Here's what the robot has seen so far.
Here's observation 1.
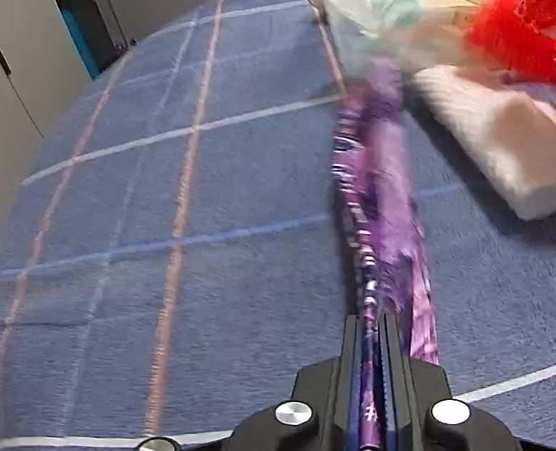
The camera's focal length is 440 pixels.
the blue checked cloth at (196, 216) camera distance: 0.203 metres
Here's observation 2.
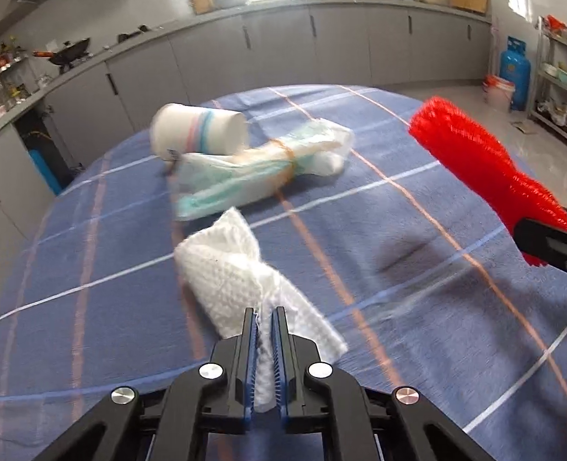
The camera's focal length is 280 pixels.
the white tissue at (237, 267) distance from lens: 0.136 metres
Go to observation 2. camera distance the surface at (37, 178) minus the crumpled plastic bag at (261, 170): 0.739 metres
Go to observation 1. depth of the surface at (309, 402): 0.085 metres
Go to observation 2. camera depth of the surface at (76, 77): 1.100 metres
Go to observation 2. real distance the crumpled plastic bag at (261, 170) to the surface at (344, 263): 0.092 metres
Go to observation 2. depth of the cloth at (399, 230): 0.186 metres
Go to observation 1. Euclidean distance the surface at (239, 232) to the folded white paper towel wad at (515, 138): 0.123 metres
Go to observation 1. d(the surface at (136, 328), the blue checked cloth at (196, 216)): 0.062 metres
